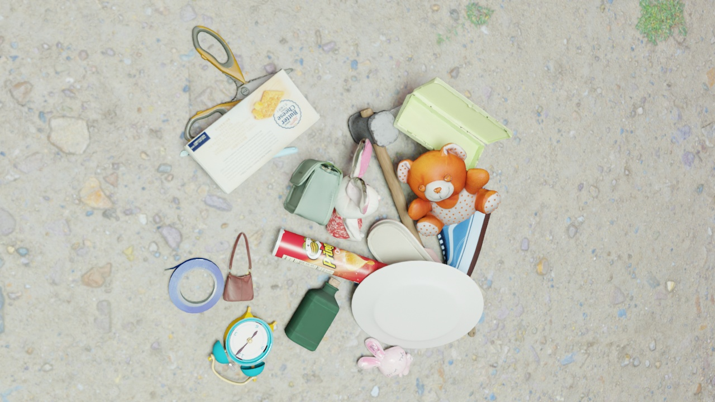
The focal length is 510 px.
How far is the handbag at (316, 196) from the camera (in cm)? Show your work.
Edge pixels: (325, 161), (308, 220)
Actual span ≈ 10.6 cm
Apparent span = sqrt((325 - 308)^2 + (220 - 161)^2) = 61 px
Depth = focal length * actual span / apparent span = 510 * 10.6 / 61 = 88.6 cm
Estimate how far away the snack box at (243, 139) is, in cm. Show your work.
Edge pixels: (204, 170), (301, 93)
Actual span ≈ 21.0 cm
Apparent span = sqrt((301 - 204)^2 + (170 - 93)^2) = 124 px
Depth = focal length * actual span / apparent span = 510 * 21.0 / 124 = 86.4 cm
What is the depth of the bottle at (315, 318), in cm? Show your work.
Edge pixels: (335, 279), (296, 344)
Actual span ≈ 13.8 cm
Apparent span = sqrt((335 - 296)^2 + (344 - 279)^2) = 76 px
Depth = focal length * actual span / apparent span = 510 * 13.8 / 76 = 92.6 cm
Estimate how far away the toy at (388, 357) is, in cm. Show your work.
Edge pixels: (359, 358), (407, 373)
Actual span ≈ 9.9 cm
Apparent span = sqrt((407 - 359)^2 + (373 - 358)^2) = 50 px
Depth = focal length * actual span / apparent span = 510 * 9.9 / 50 = 101.0 cm
